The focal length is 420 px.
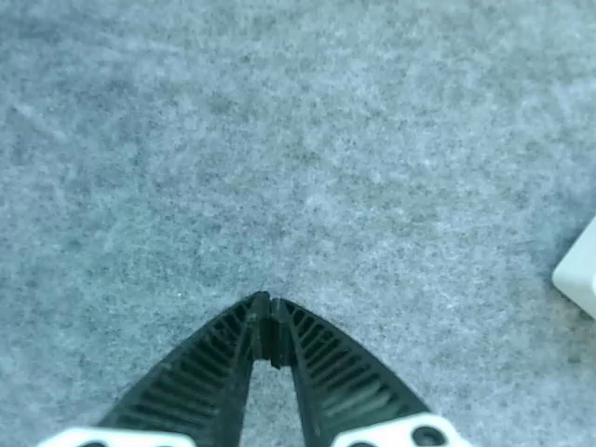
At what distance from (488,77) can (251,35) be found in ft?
0.26

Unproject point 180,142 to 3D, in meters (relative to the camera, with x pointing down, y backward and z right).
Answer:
(-0.026, -0.137, -0.042)

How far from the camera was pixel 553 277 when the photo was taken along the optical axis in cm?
13.4

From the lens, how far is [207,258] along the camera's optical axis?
135 mm

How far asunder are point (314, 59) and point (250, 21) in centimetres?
2.5

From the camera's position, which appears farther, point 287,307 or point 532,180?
point 532,180

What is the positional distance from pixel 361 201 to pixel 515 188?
5.0 cm

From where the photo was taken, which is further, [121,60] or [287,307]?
[121,60]

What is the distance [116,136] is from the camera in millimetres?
137

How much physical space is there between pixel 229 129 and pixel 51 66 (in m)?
0.06

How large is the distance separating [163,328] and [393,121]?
0.10 m

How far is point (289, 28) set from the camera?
0.460 ft

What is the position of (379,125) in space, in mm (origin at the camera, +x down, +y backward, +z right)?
(-32, -138, 23)

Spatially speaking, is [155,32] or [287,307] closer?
[287,307]

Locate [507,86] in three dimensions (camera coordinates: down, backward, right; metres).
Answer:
(-0.045, -0.139, 0.065)

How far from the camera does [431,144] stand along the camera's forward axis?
5.41 inches

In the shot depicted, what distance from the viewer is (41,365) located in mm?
132

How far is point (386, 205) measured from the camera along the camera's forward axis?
0.14 meters

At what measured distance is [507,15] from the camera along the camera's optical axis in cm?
14.0

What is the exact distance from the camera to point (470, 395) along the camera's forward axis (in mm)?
133
